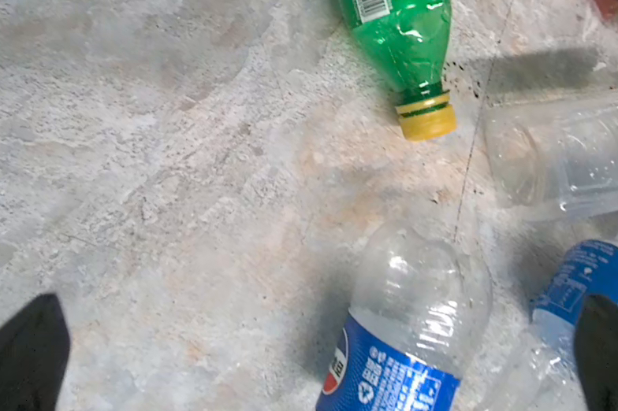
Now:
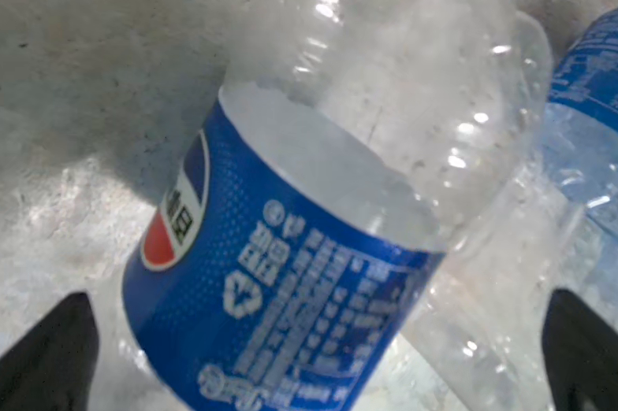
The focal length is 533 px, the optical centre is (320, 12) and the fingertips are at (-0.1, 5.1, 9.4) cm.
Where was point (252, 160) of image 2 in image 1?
[364, 332]
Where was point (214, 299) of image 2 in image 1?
[354, 397]
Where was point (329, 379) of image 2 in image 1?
out of view
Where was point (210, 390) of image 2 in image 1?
out of view
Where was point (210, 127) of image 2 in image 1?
[346, 323]
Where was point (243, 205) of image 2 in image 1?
[362, 351]
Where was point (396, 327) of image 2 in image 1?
out of view
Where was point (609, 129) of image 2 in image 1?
[559, 318]
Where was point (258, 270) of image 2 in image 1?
[370, 379]
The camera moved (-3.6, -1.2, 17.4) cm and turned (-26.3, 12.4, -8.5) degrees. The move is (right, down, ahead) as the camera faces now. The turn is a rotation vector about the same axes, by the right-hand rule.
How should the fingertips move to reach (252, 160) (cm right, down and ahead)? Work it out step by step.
In image 1: (364, 332)
Lens distortion: small, but non-square pixels can throw off triangulation
Estimated depth ≈ 9.5 cm
Right of the camera = (x - centre x) · depth / focal length = (252 - 320) · 9.5 / 533 = -1.2 cm
Down from the camera = (y - centre y) · depth / focal length = (160 - 12) · 9.5 / 533 = 2.6 cm
Offset = (right, down, depth) - fingertips = (-1.2, 2.6, 9.5) - (-0.1, 5.1, 9.4) = (-1.1, -2.5, 0.1) cm
Between the fingers? no
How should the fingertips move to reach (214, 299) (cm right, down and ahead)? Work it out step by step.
In image 1: (354, 397)
Lens distortion: small, but non-square pixels can throw off triangulation
Estimated depth ≈ 9.3 cm
Right of the camera ≈ -1.8 cm
Down from the camera ≈ 4.7 cm
Offset = (right, down, depth) - fingertips = (-1.8, 4.7, 9.3) - (-0.1, 5.1, 9.4) = (-1.7, -0.4, -0.1) cm
Between the fingers? yes
